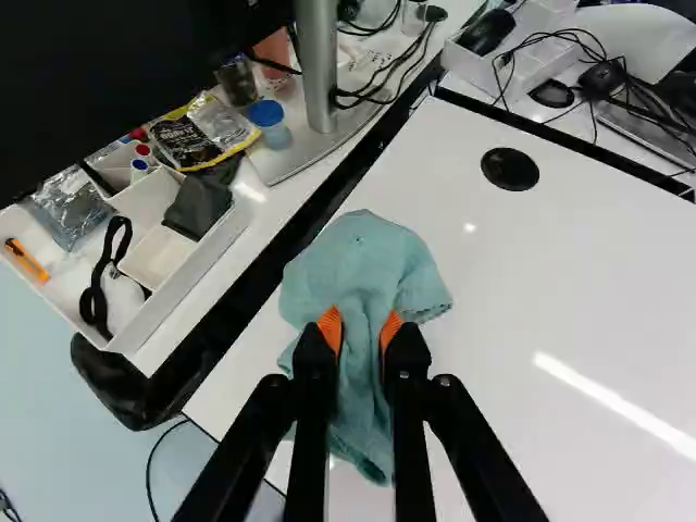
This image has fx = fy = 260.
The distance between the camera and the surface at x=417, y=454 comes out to 91mm.
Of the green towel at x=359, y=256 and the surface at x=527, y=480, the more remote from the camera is the surface at x=527, y=480.
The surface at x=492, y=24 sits 440mm from the camera.
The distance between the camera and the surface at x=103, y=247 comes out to 356mm.
